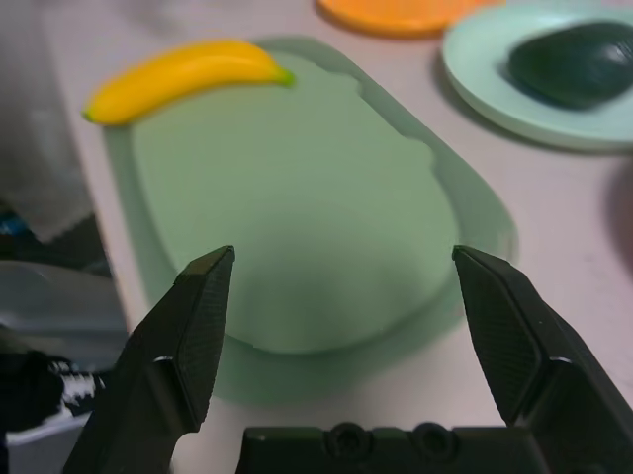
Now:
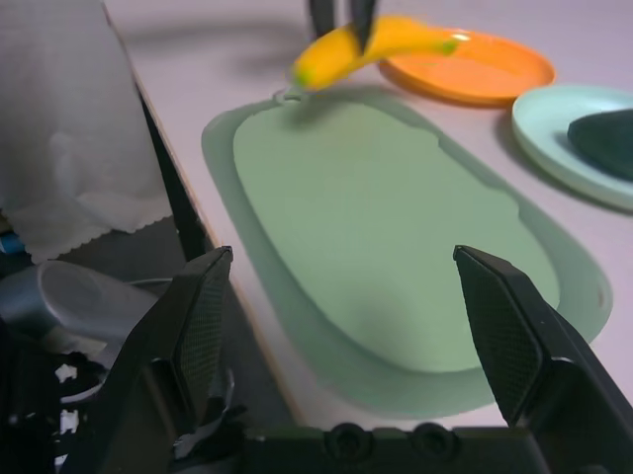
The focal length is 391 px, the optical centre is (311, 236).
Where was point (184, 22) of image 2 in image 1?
out of view
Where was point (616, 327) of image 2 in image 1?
hidden
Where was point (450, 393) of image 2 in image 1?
[317, 372]
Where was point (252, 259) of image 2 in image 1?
[138, 245]
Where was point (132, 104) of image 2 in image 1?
hidden
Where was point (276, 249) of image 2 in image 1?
[164, 231]
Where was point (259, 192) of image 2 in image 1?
[155, 169]
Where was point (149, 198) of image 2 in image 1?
hidden
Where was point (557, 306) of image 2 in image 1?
hidden
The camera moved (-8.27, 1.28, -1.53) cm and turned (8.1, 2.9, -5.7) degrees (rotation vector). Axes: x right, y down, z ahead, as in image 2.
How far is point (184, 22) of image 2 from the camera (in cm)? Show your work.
In image 1: out of view, so can't triangulate
Depth ~ 53.7 cm
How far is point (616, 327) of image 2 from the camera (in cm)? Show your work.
In image 1: hidden, so can't triangulate
Depth ~ 22.3 cm
